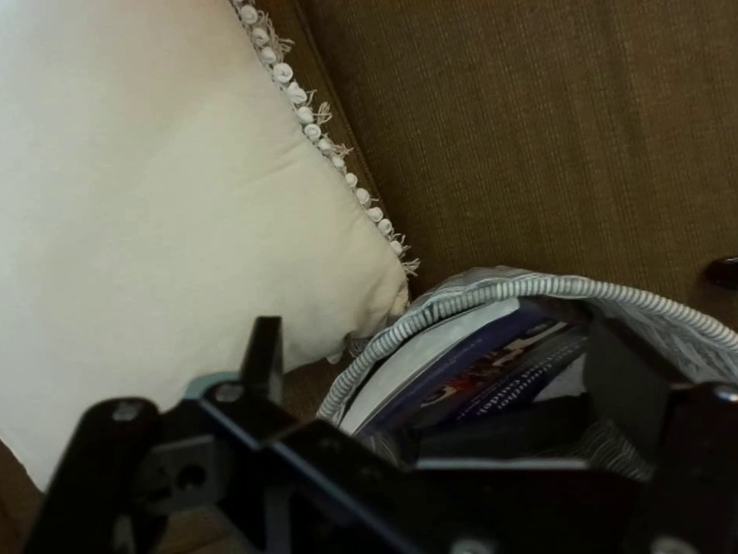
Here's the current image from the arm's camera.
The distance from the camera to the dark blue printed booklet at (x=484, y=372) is 0.429 metres.
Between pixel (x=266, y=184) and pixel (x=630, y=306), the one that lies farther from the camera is pixel (x=266, y=184).
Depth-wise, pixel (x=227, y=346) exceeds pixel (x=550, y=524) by 0.359 metres.
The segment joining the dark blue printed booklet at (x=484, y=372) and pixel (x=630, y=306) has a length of 0.150 metres.
